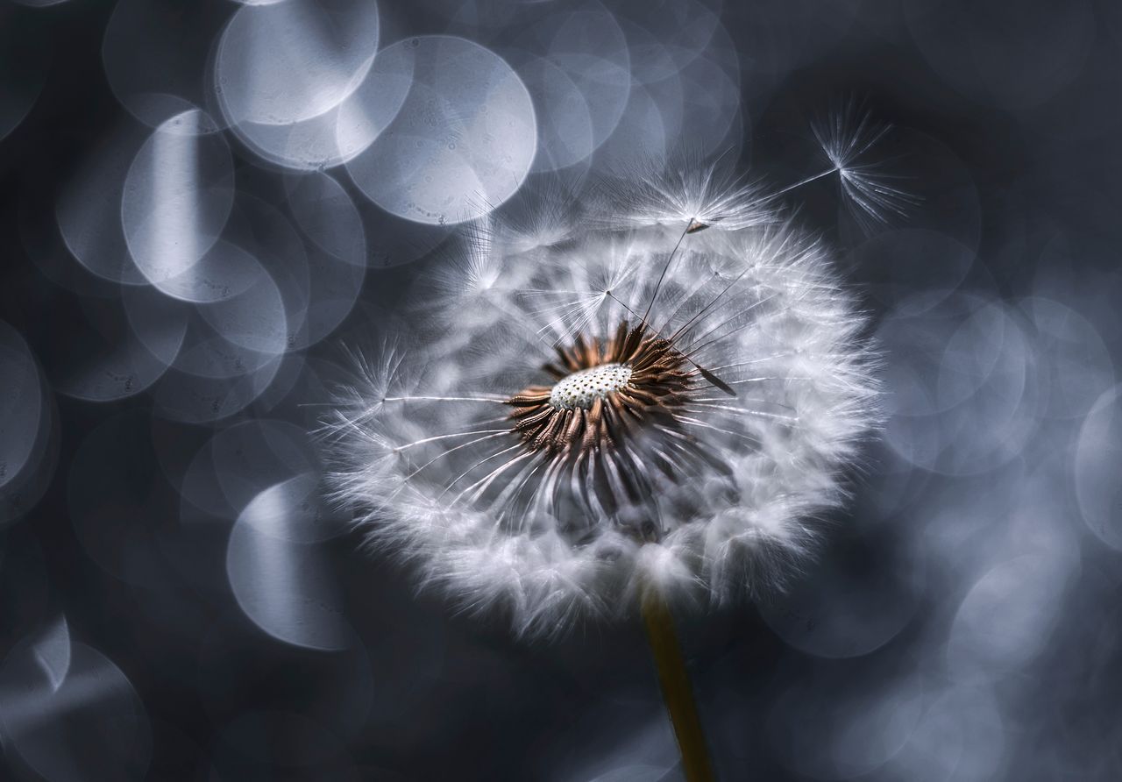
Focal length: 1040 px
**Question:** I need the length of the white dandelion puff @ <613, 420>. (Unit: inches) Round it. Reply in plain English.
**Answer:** It comes to about 2 inches.

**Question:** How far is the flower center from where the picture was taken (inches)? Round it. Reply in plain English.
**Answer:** Depth: 3 inches.

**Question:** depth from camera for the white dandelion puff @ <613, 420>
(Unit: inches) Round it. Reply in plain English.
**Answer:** 3 inches.

